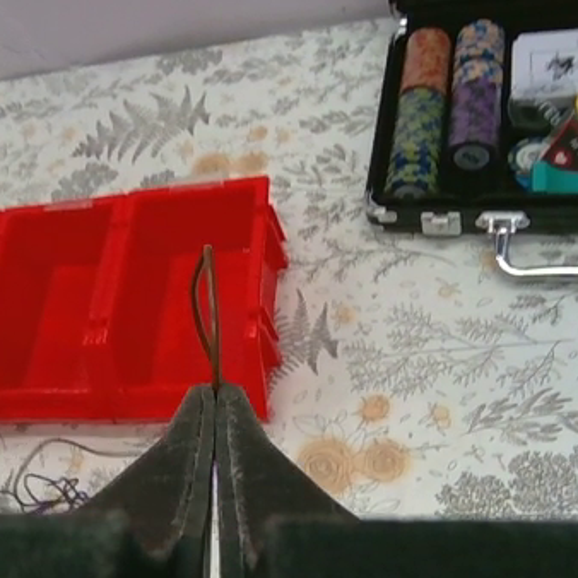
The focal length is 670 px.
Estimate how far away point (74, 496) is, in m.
0.517
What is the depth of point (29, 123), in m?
0.772
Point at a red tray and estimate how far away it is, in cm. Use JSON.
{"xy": [45, 312], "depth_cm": 61.5}
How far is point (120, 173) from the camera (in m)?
0.681
